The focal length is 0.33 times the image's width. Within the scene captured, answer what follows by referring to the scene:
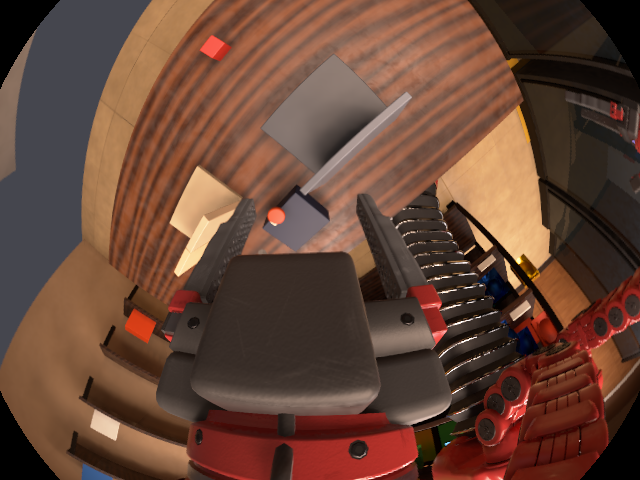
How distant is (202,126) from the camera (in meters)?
0.437

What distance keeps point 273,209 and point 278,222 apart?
37mm

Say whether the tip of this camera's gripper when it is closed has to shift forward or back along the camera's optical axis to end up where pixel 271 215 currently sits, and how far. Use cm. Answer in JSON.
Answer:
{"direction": "forward", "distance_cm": 34.0}

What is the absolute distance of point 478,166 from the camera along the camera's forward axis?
129.0 cm

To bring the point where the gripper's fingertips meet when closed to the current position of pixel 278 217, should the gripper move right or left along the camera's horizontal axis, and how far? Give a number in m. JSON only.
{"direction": "left", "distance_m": 0.089}

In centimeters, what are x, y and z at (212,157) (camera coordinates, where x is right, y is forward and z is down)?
(-28.7, 49.0, -22.0)

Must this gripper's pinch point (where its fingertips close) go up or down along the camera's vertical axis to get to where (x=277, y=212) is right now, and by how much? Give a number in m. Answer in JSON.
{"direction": "up", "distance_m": 0.038}

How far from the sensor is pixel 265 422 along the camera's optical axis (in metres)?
0.029

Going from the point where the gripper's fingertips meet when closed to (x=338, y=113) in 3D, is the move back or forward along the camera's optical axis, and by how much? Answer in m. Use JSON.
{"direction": "forward", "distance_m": 0.214}

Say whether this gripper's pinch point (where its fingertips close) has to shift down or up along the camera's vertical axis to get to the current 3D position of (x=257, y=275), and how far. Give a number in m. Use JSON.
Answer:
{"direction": "down", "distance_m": 0.036}

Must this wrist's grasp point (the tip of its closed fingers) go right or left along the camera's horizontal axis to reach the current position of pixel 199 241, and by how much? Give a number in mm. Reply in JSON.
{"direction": "left", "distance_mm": 276}

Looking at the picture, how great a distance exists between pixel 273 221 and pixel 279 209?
1.43 inches

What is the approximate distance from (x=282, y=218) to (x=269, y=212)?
0.035 meters

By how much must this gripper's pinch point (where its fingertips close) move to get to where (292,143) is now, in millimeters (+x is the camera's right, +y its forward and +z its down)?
(-46, 249, -175)

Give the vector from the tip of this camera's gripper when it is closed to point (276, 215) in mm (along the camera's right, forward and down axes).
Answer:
(-94, 340, -31)

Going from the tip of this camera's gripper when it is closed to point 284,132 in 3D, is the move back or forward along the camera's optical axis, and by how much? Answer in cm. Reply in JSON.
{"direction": "forward", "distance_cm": 23.4}

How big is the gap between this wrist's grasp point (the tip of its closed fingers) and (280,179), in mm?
409

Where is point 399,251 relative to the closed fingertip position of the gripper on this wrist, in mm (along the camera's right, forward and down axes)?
(51, -65, 34)

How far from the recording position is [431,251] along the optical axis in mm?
879

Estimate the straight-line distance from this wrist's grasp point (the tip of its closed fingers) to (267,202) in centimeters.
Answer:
44.2
